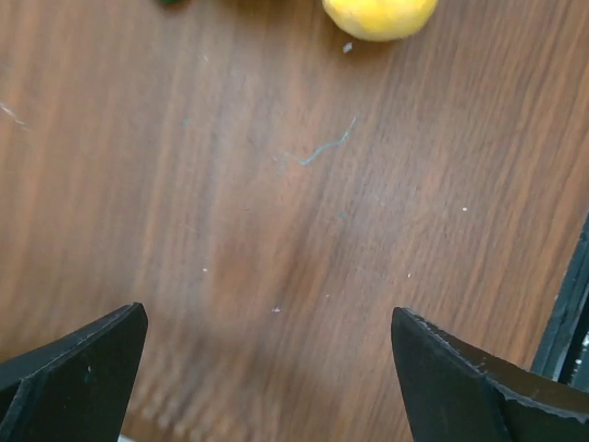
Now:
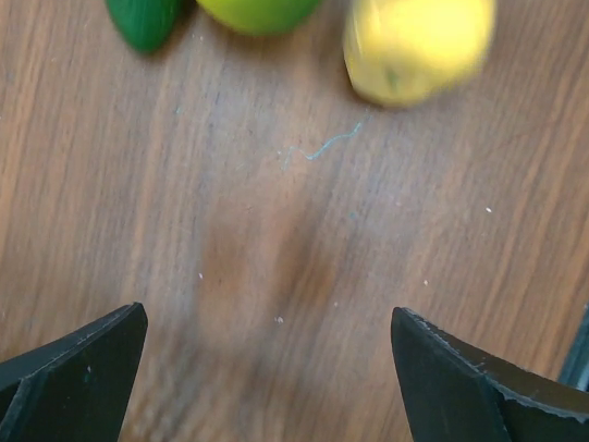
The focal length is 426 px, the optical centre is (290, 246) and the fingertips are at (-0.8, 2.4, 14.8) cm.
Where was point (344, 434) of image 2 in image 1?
[337, 417]
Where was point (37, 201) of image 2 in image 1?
[58, 204]
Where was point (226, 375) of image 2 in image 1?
[228, 361]
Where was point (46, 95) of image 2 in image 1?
[68, 110]
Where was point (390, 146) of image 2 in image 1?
[374, 153]
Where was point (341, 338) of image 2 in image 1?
[332, 326]
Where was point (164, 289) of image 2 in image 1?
[172, 282]
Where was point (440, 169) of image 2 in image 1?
[419, 173]
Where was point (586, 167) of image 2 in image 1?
[551, 170]
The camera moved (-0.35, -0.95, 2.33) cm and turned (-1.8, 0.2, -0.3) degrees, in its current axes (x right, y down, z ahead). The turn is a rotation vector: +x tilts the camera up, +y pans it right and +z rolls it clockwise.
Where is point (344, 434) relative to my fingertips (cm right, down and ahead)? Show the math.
Same point in image 1: (337, 417)
Lens distortion: small
With the camera's turn undone = (337, 417) rotated by (1.8, -0.2, 0.3) degrees = (334, 402)
Parallax in y = 402 - 434 = -32 px
Pixels from centre = 402 - 246 = 156 px
Depth = (focal length * move down - pixels from centre * move ahead) / parallax = (426 * (-0.95) - 156 * 2.33) / (-32) = (-404.7 - 363.48) / (-32) = -768.18 / (-32) = 24.0 cm
Right of the camera = (x - centre x) * depth / focal length = (344 - 290) * 24.0 / 426 = 3.0 cm
Down from the camera = (y - centre y) * depth / focal length = (434 - 246) * 24.0 / 426 = 10.6 cm
Offset = (right, down, depth) - fingertips = (3.0, 10.6, 24.0) - (-0.8, 2.4, 14.8) = (3.8, 8.2, 9.2) cm
Would closing now pinch that exact spot? no
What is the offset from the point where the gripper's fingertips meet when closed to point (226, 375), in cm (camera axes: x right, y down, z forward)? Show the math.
Same point in image 1: (228, 361)
Lens distortion: small
With the camera's turn undone = (228, 361) rotated by (1.8, -0.2, 0.3) degrees = (226, 346)
Parallax in y = 346 - 375 = -29 px
Pixels from centre = 346 - 246 = 100 px
Depth = (focal length * move down - pixels from centre * move ahead) / parallax = (426 * (-0.95) - 100 * 2.33) / (-29) = (-404.7 - 233) / (-29) = -637.7 / (-29) = 22.0 cm
Right of the camera = (x - centre x) * depth / focal length = (226 - 290) * 22.0 / 426 = -3.3 cm
Down from the camera = (y - centre y) * depth / focal length = (375 - 246) * 22.0 / 426 = 6.7 cm
Offset = (right, down, depth) - fingertips = (-3.3, 6.7, 22.0) - (-0.8, 2.4, 14.8) = (-2.5, 4.3, 7.2) cm
Would closing now pinch that exact spot? no
